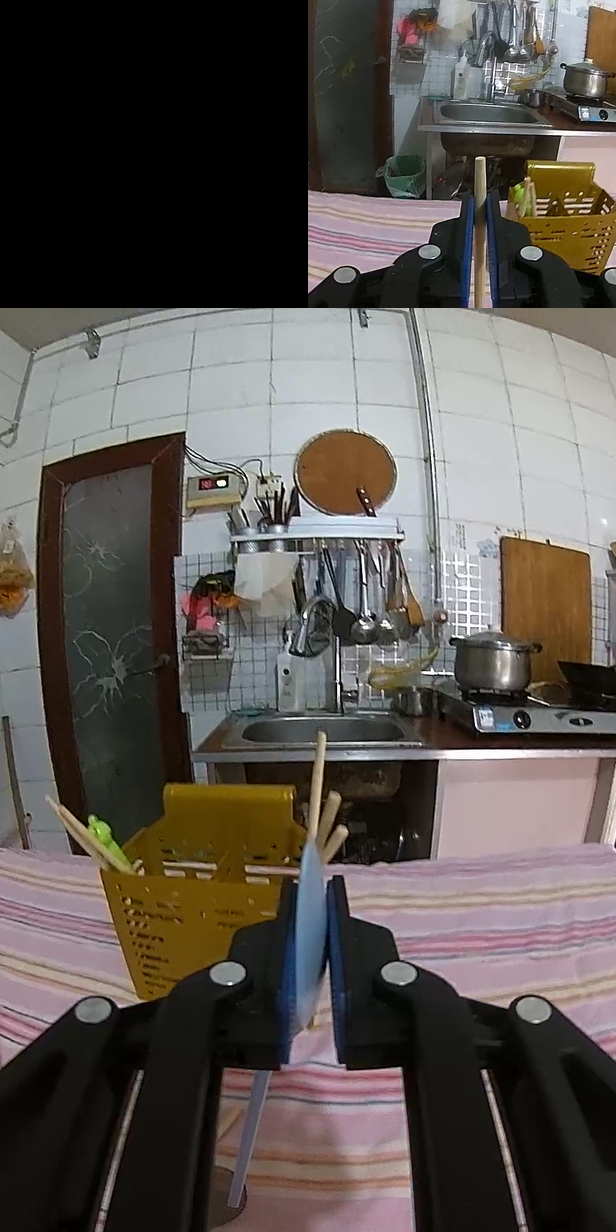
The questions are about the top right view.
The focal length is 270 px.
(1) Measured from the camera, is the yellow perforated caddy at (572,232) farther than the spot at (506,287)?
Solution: Yes
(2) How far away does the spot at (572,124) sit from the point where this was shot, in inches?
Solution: 46.9 in.
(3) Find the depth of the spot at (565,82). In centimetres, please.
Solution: It's roughly 133.1 cm from the lens.
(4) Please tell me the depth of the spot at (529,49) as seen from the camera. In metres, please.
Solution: That's 1.450 m.
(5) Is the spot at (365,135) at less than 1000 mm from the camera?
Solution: No
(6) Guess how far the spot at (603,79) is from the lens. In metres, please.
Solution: 1.219 m, roughly.
